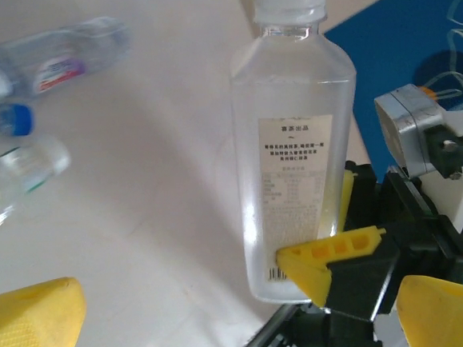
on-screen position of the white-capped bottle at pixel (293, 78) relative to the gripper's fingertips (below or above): above
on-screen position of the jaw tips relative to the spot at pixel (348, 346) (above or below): above
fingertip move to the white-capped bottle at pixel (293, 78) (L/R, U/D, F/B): right by 2 cm; up by 5 cm; forward by 7 cm
